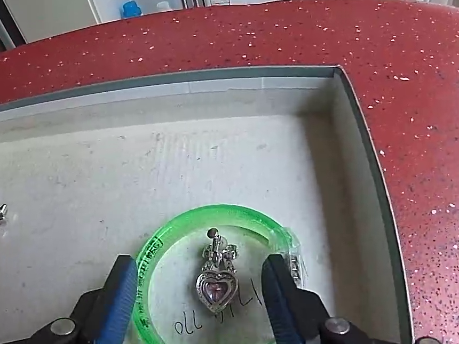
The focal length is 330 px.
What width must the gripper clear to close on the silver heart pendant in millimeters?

18 millimeters

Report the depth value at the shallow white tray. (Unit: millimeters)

192 millimeters

